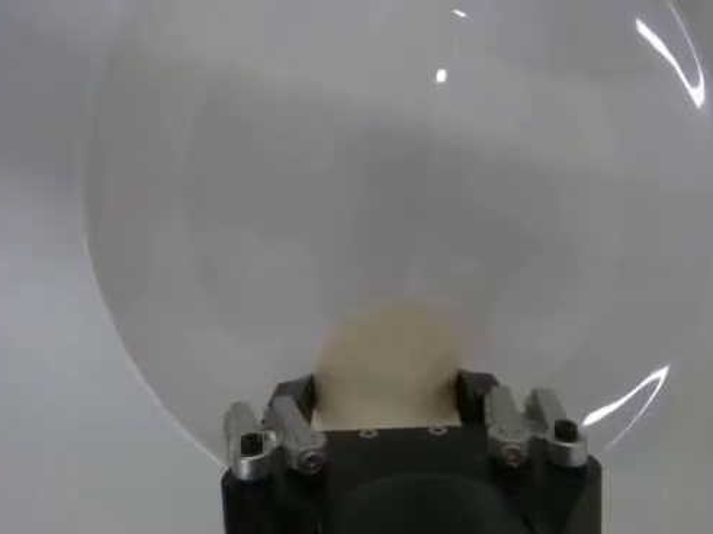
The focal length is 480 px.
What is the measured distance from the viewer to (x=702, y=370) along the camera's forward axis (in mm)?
275

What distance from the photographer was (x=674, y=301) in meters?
0.268

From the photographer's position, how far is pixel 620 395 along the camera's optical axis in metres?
0.264

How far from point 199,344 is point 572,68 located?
0.241 metres

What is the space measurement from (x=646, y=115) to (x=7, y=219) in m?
0.328

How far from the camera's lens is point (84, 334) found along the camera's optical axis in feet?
0.740

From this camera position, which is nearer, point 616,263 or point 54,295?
point 54,295

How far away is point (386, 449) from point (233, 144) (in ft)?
0.521

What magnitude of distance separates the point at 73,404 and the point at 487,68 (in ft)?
0.869

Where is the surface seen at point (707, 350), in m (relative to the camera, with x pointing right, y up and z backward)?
(0.206, -0.049, -0.275)

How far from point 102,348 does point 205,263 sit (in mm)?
63

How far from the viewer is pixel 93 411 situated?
0.226 meters

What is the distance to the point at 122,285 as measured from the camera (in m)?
0.226

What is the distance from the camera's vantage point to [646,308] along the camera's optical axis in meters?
0.265

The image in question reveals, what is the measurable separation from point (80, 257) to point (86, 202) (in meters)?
0.026

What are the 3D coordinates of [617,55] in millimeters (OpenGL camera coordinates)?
(141, 113, -256)

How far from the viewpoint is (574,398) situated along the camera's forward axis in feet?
0.847

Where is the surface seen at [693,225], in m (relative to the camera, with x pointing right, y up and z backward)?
(0.190, 0.023, -0.267)

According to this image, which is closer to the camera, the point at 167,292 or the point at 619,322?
the point at 167,292

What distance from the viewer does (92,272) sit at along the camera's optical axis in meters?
0.226

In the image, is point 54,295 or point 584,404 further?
point 584,404
